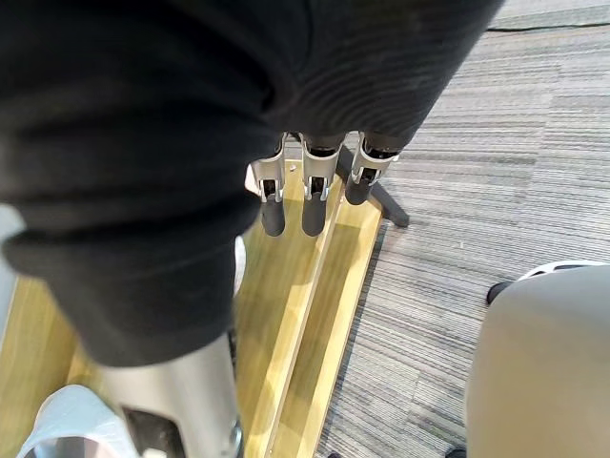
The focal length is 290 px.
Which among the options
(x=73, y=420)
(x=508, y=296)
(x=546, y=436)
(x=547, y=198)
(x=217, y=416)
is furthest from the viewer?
(x=547, y=198)

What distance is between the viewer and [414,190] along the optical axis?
22.21 inches

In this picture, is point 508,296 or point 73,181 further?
point 508,296

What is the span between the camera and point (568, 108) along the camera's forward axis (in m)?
0.453

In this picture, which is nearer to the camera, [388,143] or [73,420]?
[388,143]

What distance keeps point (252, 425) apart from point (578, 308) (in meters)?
0.396

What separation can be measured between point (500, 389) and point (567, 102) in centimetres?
56.4

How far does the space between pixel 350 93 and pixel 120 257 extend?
0.057 meters

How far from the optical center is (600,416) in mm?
75

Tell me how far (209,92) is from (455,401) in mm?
595

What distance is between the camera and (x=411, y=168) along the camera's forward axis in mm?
573

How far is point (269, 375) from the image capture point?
0.379m

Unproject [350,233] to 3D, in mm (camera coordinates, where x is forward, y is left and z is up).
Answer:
(532, -98, 14)

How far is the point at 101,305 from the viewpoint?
47mm

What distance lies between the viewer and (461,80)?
54.3 cm

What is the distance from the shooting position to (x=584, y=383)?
7.0cm

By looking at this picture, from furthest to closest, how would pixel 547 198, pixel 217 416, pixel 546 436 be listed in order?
1. pixel 547 198
2. pixel 546 436
3. pixel 217 416

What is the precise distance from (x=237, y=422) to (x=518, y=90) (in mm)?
655

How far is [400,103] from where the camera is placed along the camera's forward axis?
0.236ft

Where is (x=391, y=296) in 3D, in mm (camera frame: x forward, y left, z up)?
(560, -183, -108)

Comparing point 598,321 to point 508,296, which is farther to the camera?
point 508,296

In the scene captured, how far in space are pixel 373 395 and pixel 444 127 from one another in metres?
0.532

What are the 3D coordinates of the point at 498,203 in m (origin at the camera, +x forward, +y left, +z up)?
(0.486, -0.342, 0.063)
